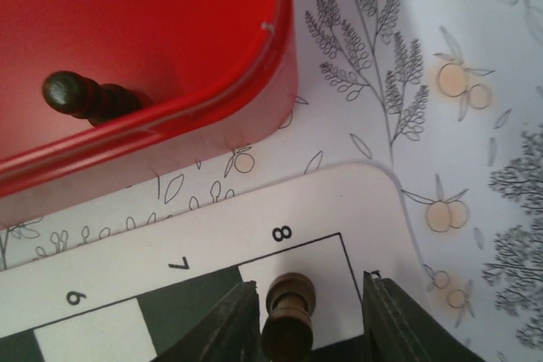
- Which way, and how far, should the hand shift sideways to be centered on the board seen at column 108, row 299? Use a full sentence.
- The left/right displacement of the board seen at column 108, row 299 relative to the tool tip is 0.072m left.
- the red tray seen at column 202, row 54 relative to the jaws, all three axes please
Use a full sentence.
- In the end effector's own frame, reaching the red tray seen at column 202, row 54 takes a move of 0.039m left, 0.064m up and 0.041m forward.
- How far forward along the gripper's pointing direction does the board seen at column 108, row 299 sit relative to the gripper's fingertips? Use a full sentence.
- Along where the gripper points, the separation between its tips and the board seen at column 108, row 299 is 0.010m.
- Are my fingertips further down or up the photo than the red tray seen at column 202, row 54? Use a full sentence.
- In the photo, the fingertips appear further down.
